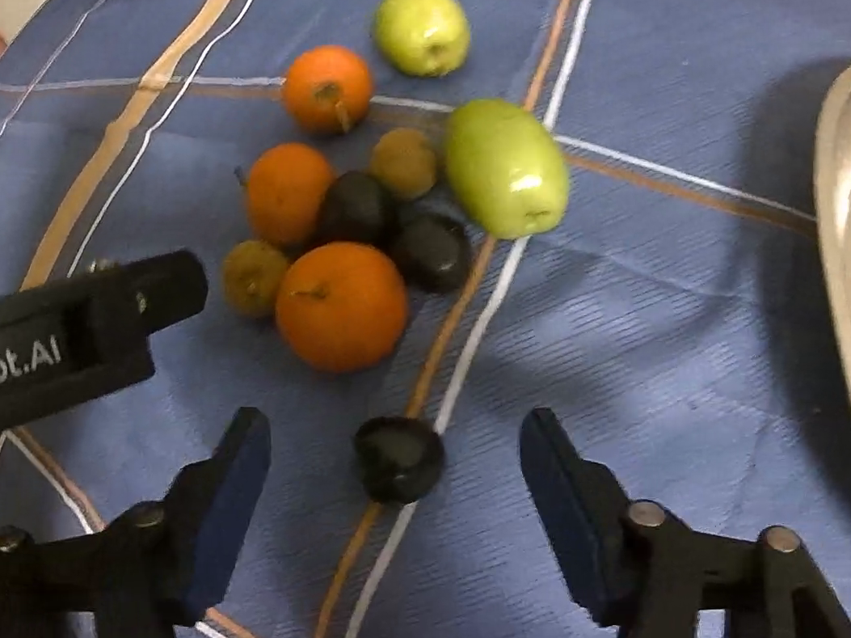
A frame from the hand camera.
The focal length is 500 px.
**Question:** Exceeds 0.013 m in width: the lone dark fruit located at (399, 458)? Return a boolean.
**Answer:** True

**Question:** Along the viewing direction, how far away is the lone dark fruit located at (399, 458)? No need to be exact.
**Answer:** Its depth is about 5 in.

